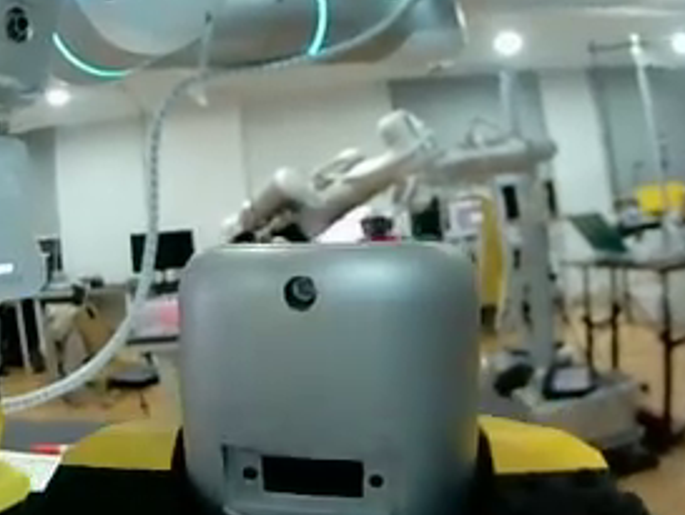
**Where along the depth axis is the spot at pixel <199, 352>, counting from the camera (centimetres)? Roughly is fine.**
8 centimetres

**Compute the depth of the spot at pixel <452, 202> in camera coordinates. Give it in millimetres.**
4654 millimetres

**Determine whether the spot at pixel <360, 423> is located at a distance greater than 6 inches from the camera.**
no

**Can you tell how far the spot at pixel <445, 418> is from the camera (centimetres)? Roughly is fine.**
8 centimetres

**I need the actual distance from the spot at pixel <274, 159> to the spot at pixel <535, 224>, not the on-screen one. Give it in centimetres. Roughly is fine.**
325 centimetres

